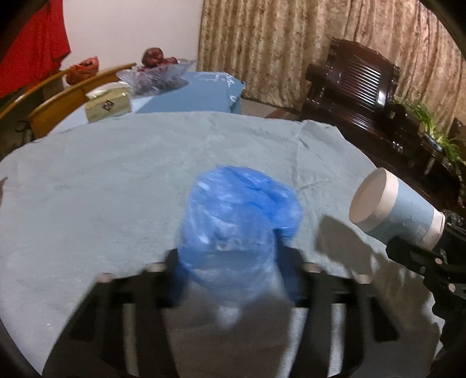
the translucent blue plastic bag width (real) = 2 inches
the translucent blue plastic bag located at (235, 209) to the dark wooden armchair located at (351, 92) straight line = 67 inches
